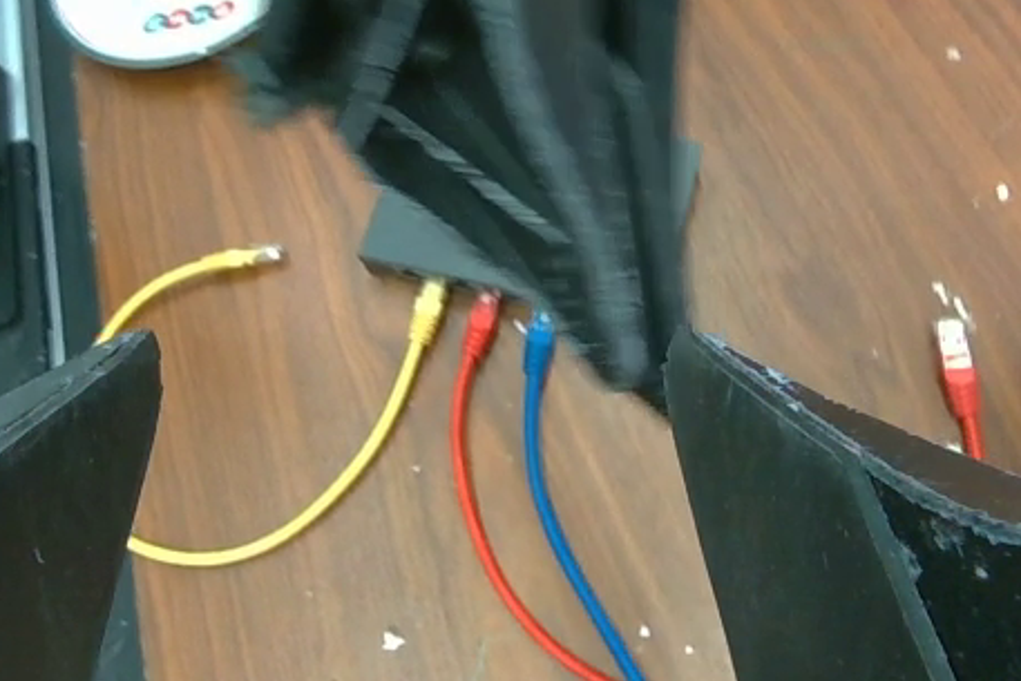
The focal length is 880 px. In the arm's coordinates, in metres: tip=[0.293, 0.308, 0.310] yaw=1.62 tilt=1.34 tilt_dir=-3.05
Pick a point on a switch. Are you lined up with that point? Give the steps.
Switch: pixel (412, 233)
Where the gripper would land if lowered straight down: (540, 549)
Offset right in the image ≈ -0.055 m
Offset up in the image ≈ 0.157 m
Image right, in the arm's axes = (cos(yaw), sin(yaw)) = (cos(1.62), sin(1.62)) = (-0.049, 0.999)
Image up, in the arm's axes = (-sin(yaw), cos(yaw)) = (-0.999, -0.049)
Move = offset right × image right + offset up × image up = -0.055 × (-0.049, 0.999) + 0.157 × (-0.999, -0.049) = (-0.154, -0.063) m
Target = tip + move = (0.293, 0.308) + (-0.154, -0.063) = (0.139, 0.245) m
Length of the move = √((-0.154)² + (-0.063)²) = 0.166 m
Lined up (within 0.02 m)? 0.166 ≥ 0.02, so no
